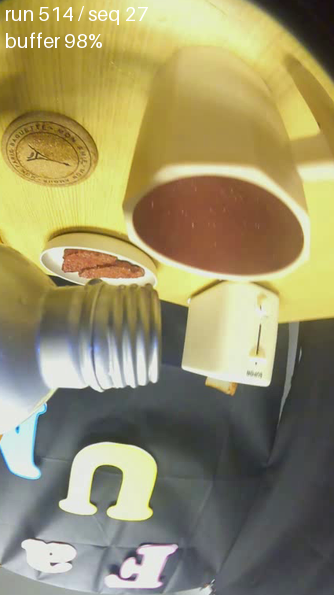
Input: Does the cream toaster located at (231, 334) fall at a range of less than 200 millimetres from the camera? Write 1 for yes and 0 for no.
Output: 0
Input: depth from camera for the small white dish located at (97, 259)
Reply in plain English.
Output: Somewhere near 364 millimetres.
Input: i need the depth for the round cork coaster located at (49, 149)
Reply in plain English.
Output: About 154 millimetres from the camera.
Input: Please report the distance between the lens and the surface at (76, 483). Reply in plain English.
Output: Looks like 593 millimetres.
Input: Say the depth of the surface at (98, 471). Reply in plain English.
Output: Around 624 millimetres.
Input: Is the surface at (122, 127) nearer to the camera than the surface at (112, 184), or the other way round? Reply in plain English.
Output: Should be the surface at (122, 127).
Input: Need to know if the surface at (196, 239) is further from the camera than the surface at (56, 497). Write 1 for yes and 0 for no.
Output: 0
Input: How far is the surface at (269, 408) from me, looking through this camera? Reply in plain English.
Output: Around 853 millimetres.
